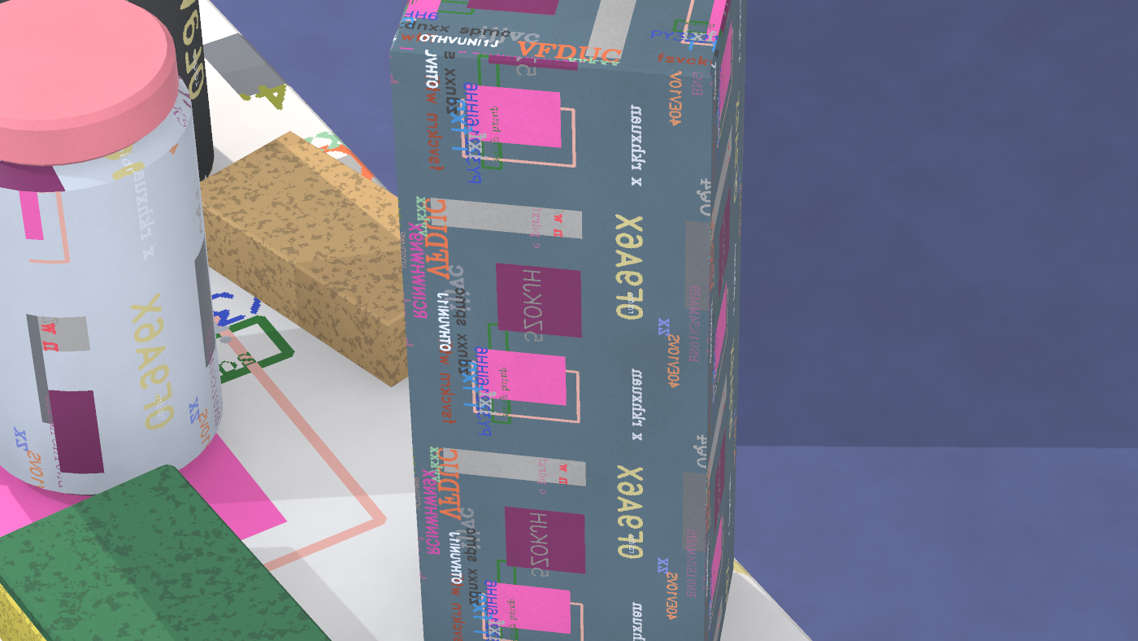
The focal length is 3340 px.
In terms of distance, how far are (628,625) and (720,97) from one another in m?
0.16

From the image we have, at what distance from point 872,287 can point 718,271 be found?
1338 millimetres

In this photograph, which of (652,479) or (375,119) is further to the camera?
(375,119)

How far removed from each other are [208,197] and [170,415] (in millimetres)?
105

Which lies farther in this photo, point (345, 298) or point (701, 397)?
point (345, 298)

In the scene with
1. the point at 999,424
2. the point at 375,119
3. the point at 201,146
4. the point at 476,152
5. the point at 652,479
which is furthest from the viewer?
the point at 375,119

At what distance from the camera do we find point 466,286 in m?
0.80

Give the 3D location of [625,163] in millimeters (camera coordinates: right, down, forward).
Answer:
(13, -36, 769)

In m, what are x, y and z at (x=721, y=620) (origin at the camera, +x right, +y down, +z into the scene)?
(0.041, 0.081, 0.910)

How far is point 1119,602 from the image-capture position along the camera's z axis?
1.91 m

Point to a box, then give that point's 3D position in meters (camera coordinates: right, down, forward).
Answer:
(313, 248), at (-0.077, -0.022, 1.009)

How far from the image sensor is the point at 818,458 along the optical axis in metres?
2.01

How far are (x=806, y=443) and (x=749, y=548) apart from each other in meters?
0.10

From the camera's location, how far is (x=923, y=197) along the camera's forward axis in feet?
7.24

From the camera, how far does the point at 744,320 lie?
2111 millimetres

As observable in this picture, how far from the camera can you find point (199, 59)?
1.05 m

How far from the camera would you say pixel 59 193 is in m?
0.89

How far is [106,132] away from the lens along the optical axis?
88.2 cm
